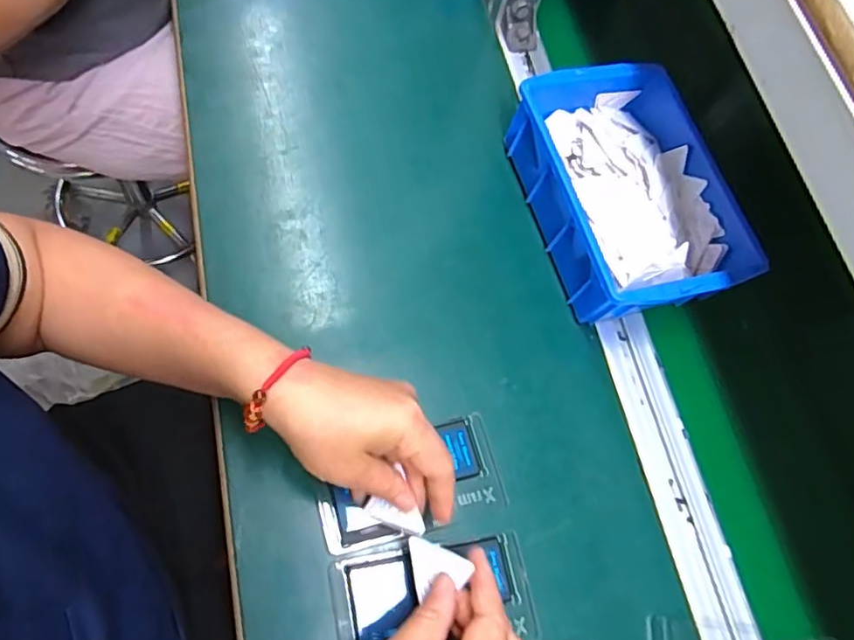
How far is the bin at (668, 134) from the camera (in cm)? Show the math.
Opposite edges: (574, 68), (674, 304)
Actual size ~ 20.6 cm
Size in pixels = sqrt((674 - 574)**2 + (304 - 68)**2) = 256 px
Focal length ~ 590 px
Depth = focal length * actual size / size in pixels = 590 * 20.6 / 256 = 47.5 cm
